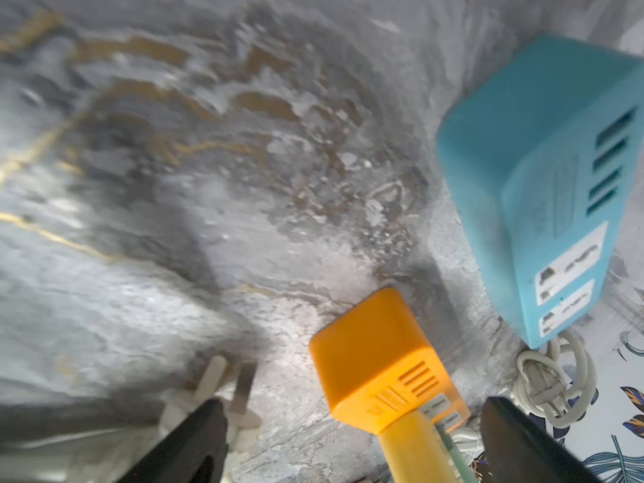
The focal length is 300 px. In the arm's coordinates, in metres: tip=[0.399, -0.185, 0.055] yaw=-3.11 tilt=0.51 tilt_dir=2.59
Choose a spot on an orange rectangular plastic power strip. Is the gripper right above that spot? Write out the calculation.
Orange rectangular plastic power strip: pixel (367, 350)
Spot straight below the gripper: (313, 310)
Gap right in the image ≈ 0.016 m
Gap up in the image ≈ -0.011 m
Image right, in the arm's axes = (cos(yaw), sin(yaw)) = (cos(-3.11), sin(-3.11)) = (-1.000, -0.032)
Image up, in the arm's axes = (-sin(yaw), cos(yaw)) = (0.032, -1.000)
Move = gap right × image right + gap up × image up = 0.016 × (-1.000, -0.032) + (-0.011) × (0.032, -1.000) = (-0.016, 0.010) m
Goal = tip + move = (0.399, -0.185) + (-0.016, 0.010) = (0.383, -0.175) m
Length of the move = √((-0.016)² + 0.010²) = 0.019 m
Lined up (within 0.02 m)? 0.019 < 0.02, so yes
